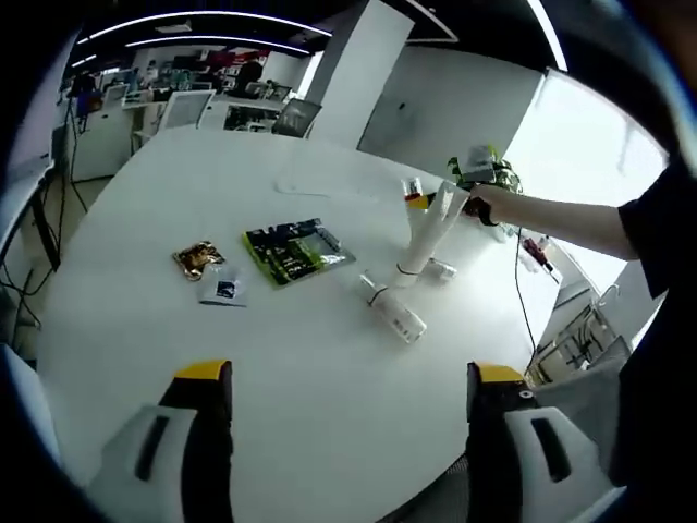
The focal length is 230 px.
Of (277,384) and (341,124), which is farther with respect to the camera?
(341,124)

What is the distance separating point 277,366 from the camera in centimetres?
20.7

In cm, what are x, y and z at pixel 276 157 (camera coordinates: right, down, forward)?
(-24.2, -32.8, 64.4)

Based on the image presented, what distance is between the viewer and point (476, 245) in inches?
27.69

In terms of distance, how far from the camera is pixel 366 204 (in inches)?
23.20

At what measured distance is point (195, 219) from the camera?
1.032ft

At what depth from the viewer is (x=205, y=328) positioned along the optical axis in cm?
20.2

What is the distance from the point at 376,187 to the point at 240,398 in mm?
699

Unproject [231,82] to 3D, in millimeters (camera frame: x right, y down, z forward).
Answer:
(-1929, -2843, 2419)

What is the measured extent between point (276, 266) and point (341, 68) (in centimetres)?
281.3

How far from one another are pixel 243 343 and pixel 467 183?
422 mm

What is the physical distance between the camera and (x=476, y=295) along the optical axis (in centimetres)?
45.1

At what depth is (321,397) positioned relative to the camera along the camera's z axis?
199 mm

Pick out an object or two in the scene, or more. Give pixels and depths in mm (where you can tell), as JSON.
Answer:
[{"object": "small clear bottle", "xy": [440, 267]}, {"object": "blue-white sachet", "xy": [223, 291], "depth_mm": 245}, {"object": "green packet", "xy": [290, 250], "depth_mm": 344}, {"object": "potted plant", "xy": [505, 175], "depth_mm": 834}, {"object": "gold sachet", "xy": [196, 259], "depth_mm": 260}, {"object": "white round table", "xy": [305, 371], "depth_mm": 215}]

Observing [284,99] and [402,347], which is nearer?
[402,347]

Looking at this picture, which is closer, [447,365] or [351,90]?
[447,365]

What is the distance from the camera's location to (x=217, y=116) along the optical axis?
153.6cm

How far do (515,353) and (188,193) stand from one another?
2.385 ft
